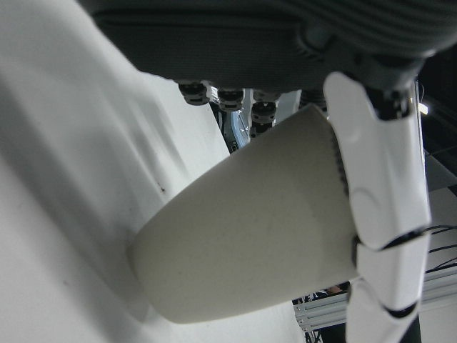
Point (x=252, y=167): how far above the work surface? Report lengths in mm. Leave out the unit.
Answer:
76
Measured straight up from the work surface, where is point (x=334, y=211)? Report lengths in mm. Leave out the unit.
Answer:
97
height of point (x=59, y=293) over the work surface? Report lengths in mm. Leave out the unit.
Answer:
0
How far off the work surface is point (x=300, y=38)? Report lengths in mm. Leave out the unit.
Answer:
100
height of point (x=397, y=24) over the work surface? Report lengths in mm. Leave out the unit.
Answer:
114
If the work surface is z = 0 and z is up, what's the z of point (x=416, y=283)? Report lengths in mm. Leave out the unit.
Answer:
110
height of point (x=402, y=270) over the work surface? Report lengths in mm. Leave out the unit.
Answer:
107
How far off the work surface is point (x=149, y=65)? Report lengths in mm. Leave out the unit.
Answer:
62
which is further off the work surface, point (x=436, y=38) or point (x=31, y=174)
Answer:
point (x=436, y=38)
